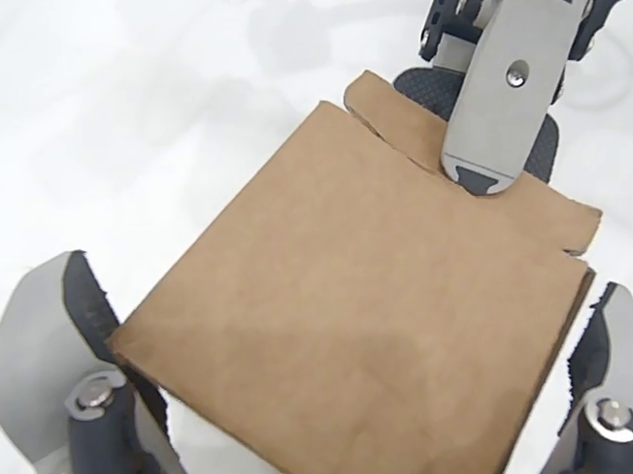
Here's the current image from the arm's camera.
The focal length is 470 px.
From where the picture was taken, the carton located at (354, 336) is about 9.5 centimeters away.
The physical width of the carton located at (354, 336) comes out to 7.9 centimeters.
